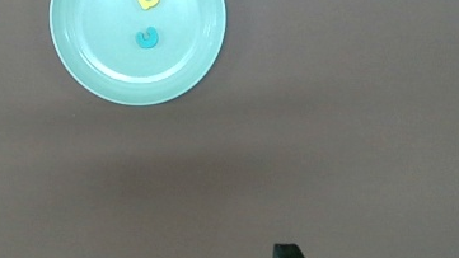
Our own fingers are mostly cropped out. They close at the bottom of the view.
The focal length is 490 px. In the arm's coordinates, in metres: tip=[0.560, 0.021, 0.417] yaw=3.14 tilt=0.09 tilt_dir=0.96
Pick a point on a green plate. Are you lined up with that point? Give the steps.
Green plate: at (94, 51)
Where the gripper would land: (171, 63)
Offset right in the picture ≈ -0.089 m
Offset up in the picture ≈ 0.016 m
Picture right, in the arm's axes = (cos(yaw), sin(yaw)) = (cos(3.14), sin(3.14)) = (-1.000, 0.002)
Picture up, in the arm's axes = (-sin(yaw), cos(yaw)) = (-0.002, -1.000)
Move = offset right × picture right + offset up × picture up = -0.089 × (-1.000, 0.002) + 0.016 × (-0.002, -1.000) = (0.089, -0.016) m
Goal = tip + move = (0.560, 0.021) + (0.089, -0.016) = (0.649, 0.005) m
Distance to move = √(0.089² + (-0.016)²) = 0.090 m
Lined up (within 0.02 m)? 0.090 ≥ 0.02, so no
